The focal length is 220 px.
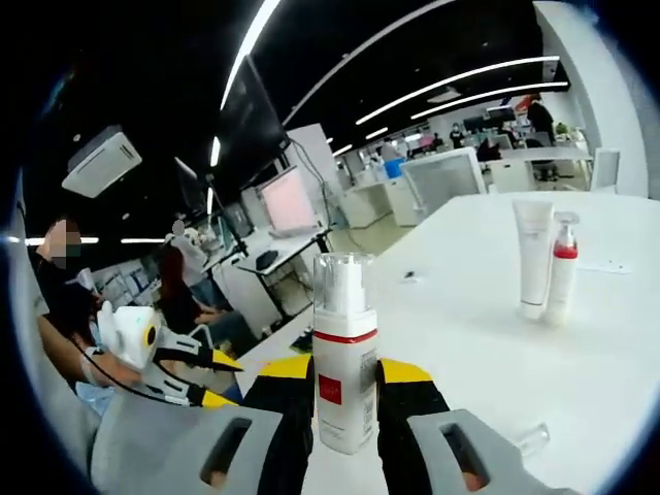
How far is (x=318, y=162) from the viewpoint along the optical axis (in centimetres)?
440.2

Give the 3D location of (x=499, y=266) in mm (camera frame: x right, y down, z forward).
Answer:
(338, 16, 387)

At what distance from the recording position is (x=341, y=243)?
356.5cm

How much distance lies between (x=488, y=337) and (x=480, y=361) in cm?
4.6

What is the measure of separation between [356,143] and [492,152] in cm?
406.9

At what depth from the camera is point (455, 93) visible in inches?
152.95

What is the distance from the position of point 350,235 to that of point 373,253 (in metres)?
1.183

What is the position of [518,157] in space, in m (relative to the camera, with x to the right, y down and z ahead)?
(1.872, -1.098, 1.589)

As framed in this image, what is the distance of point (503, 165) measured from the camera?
156.6 cm

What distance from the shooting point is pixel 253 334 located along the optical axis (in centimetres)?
157.1

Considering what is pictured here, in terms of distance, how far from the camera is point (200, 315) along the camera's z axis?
4.235 ft

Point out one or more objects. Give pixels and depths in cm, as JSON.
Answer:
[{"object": "white table", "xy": [485, 340], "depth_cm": 25.8}]

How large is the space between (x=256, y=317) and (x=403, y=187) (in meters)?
2.331

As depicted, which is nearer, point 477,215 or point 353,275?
point 353,275

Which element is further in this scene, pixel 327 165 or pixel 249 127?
pixel 327 165

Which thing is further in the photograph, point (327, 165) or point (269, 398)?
point (327, 165)

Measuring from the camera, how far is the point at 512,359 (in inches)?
8.09

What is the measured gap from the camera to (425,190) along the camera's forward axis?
3.725ft
